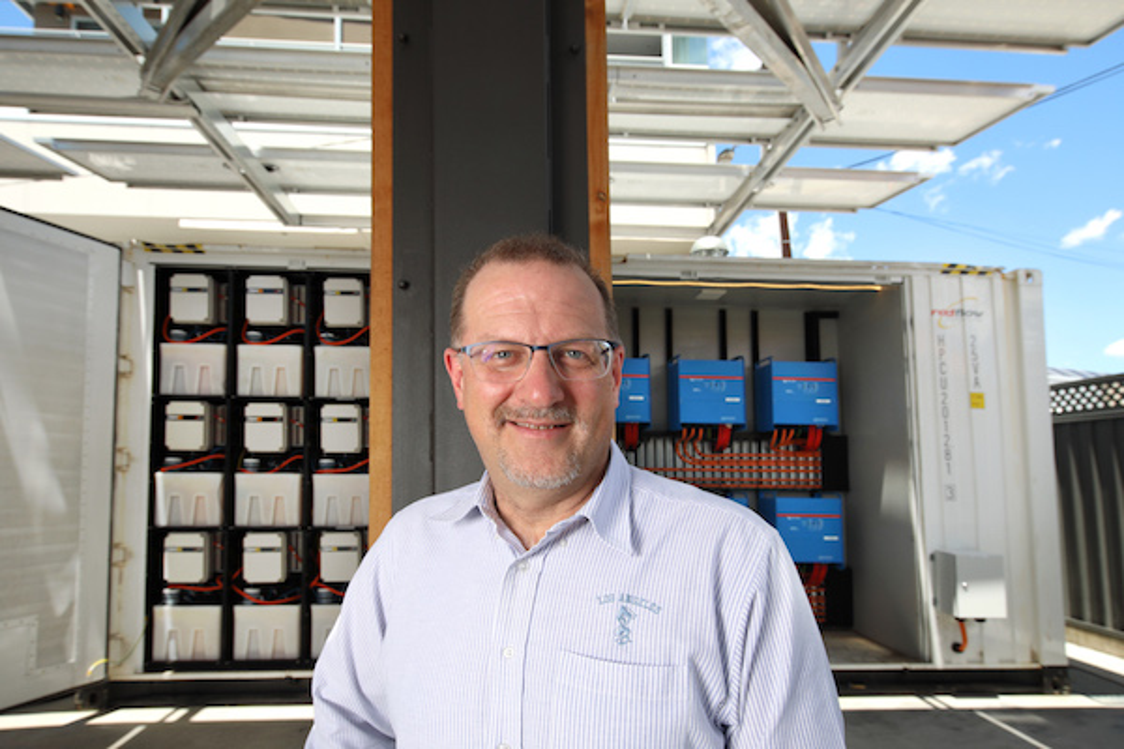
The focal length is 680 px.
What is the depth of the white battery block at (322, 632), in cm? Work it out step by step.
Opposite edges: (316, 603), (316, 658)
Physical size ~ 37.0 cm
Size in the image = 658 - 603 = 55 px
Depth = focal length * physical size / size in the image = 680 * 37.0 / 55 = 457.5 cm
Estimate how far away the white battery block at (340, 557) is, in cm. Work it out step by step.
Opposite edges: (340, 531), (340, 583)
Physical size ~ 36.1 cm
Size in the image = 583 - 531 = 52 px
Depth = focal length * physical size / size in the image = 680 * 36.1 / 52 = 472.1 cm
